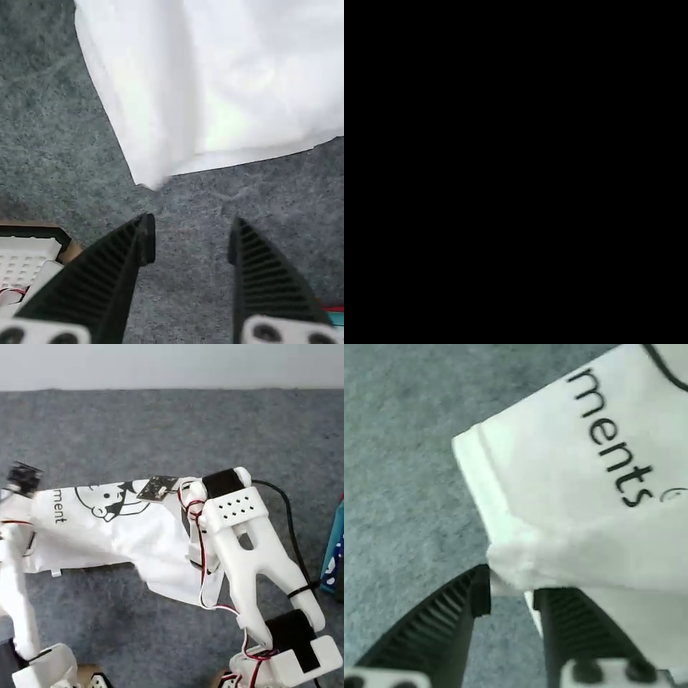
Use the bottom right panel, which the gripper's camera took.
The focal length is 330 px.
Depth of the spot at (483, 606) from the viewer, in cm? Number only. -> 12
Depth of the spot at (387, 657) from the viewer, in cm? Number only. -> 8
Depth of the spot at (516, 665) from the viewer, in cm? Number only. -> 15
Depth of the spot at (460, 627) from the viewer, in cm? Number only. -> 10
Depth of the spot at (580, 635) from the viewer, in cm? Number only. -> 9
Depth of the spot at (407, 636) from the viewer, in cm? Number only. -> 9
